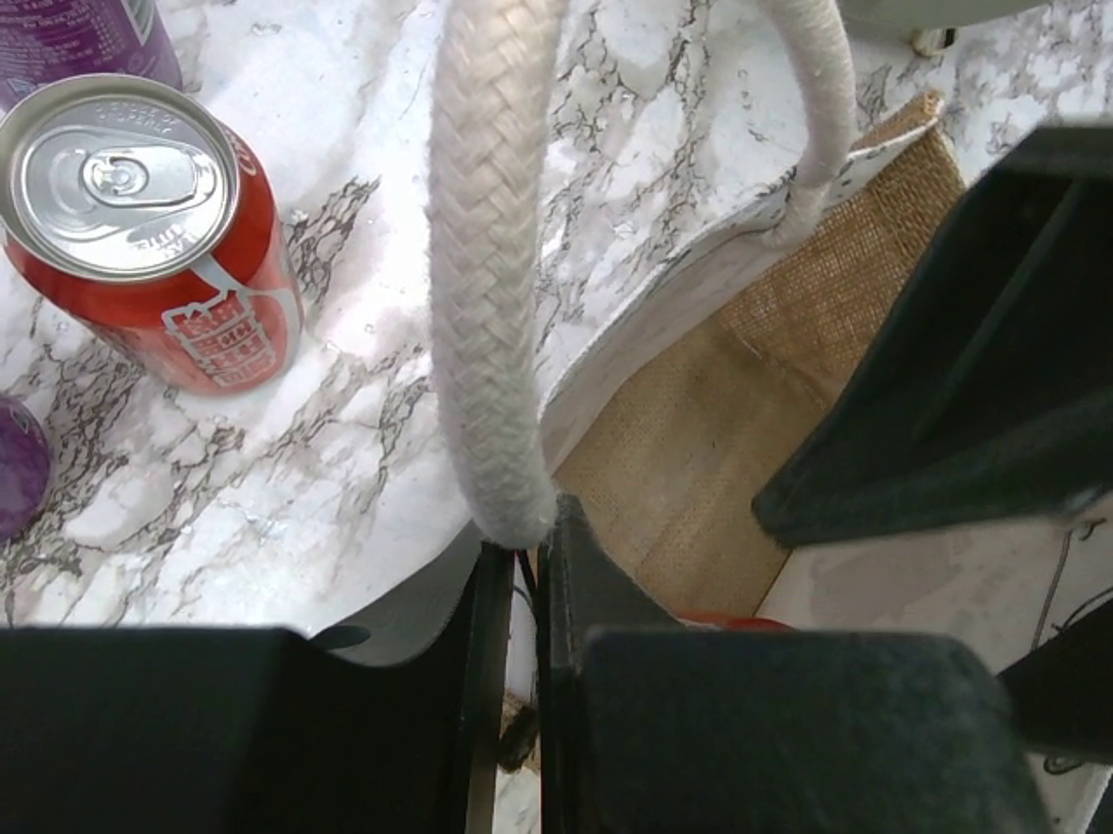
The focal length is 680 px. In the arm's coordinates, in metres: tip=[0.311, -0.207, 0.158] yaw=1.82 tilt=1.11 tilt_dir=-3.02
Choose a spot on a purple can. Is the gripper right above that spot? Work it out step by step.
Purple can: pixel (53, 39)
Where the gripper would land: (457, 544)
Error right in the image ≈ -0.136 m
Error up in the image ≈ 0.147 m
Image right, in the arm's axes = (cos(yaw), sin(yaw)) = (cos(1.82), sin(1.82)) = (-0.247, 0.969)
Image up, in the arm's axes = (-sin(yaw), cos(yaw)) = (-0.969, -0.247)
Move = error right × image right + error up × image up = -0.136 × (-0.247, 0.969) + 0.147 × (-0.969, -0.247) = (-0.109, -0.168) m
Goal = tip + move = (0.311, -0.207) + (-0.109, -0.168) = (0.202, -0.375) m
Length of the move = √((-0.109)² + (-0.168)²) = 0.200 m
Lined up (within 0.02 m)? 0.200 ≥ 0.02, so no
